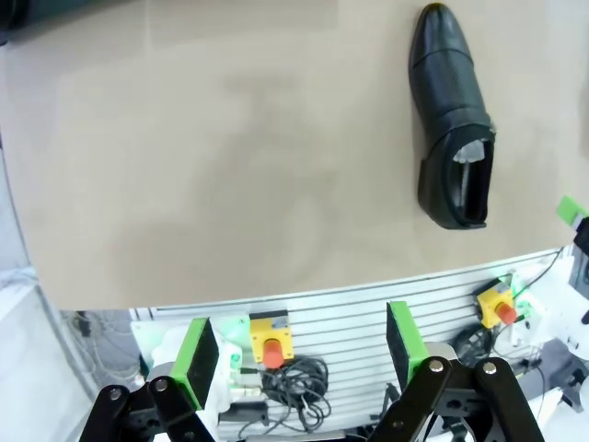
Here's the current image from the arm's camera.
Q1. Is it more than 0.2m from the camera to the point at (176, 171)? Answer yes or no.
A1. yes

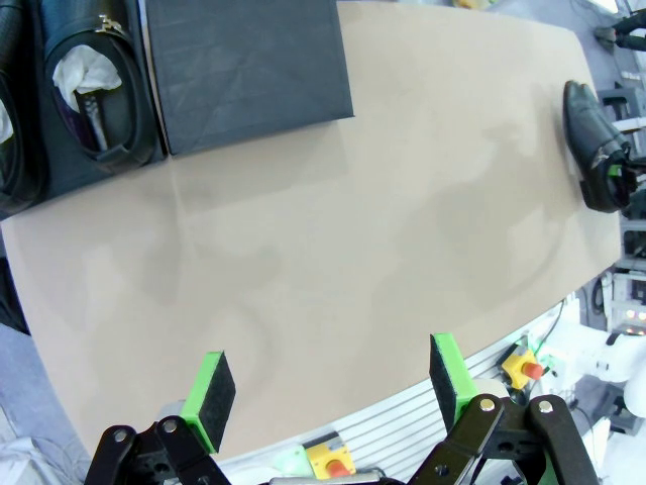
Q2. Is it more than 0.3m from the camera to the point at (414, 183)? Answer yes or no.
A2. yes

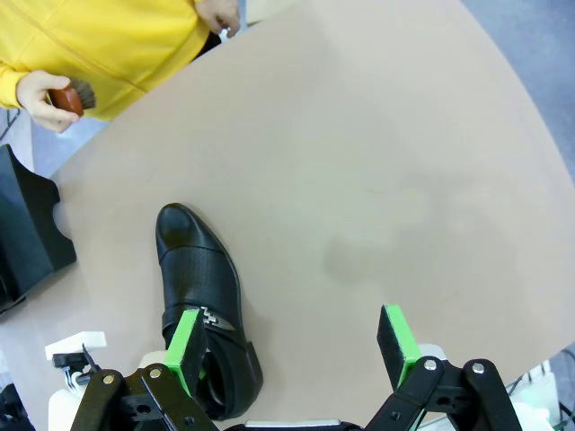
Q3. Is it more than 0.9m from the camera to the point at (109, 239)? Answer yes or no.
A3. no

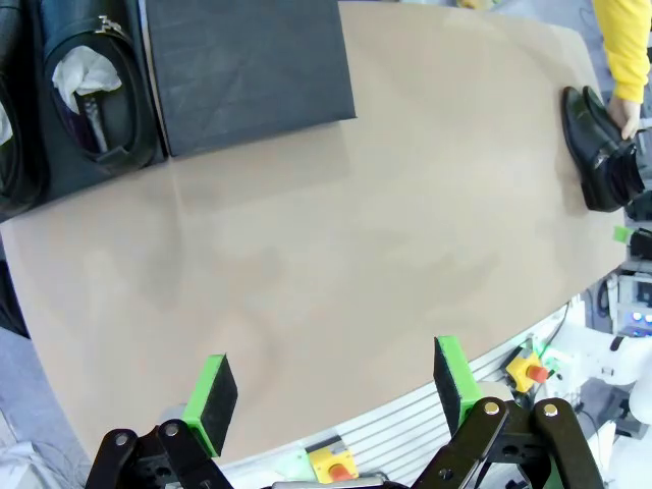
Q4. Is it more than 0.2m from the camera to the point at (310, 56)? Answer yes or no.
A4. yes

